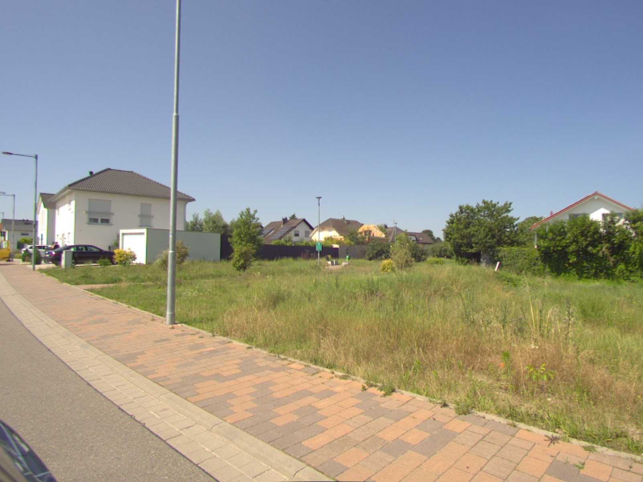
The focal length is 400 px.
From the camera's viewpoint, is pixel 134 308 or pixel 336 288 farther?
pixel 336 288

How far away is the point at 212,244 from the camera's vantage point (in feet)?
112

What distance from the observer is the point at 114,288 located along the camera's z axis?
41.2 feet

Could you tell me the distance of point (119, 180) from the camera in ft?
120

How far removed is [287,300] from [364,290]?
4.39 metres

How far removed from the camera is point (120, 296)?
1100 cm

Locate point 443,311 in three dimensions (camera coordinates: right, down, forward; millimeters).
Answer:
(3519, 1984, 11462)

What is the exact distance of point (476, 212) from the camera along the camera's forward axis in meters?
39.2

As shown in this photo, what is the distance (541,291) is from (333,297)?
18160mm

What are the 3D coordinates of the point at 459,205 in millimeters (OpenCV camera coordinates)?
(13638, -3395, 39168)

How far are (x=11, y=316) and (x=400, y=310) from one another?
998 cm

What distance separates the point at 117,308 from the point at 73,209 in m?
27.9

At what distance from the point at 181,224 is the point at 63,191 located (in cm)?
952

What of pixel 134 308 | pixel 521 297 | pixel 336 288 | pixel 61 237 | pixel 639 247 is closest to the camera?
pixel 134 308

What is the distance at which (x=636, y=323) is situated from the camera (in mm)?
15175

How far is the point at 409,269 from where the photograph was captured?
67.5ft

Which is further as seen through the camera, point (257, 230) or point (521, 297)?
point (257, 230)

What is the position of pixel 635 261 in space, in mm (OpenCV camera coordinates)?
(24556, 1550, 30890)

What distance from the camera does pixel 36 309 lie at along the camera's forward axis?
9222 millimetres

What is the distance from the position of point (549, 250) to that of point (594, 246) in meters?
3.28

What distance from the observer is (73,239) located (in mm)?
32091

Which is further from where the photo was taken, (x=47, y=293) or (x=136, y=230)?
(x=136, y=230)

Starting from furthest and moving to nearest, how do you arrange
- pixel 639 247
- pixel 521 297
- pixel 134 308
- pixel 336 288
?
pixel 639 247 > pixel 521 297 > pixel 336 288 > pixel 134 308
